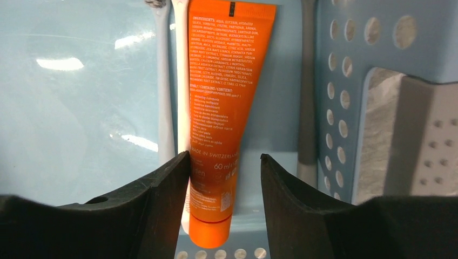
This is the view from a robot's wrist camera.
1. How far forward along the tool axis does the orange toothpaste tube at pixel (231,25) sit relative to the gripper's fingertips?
1.2 inches forward.
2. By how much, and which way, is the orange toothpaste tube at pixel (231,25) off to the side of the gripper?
It's 0.2 inches to the right.
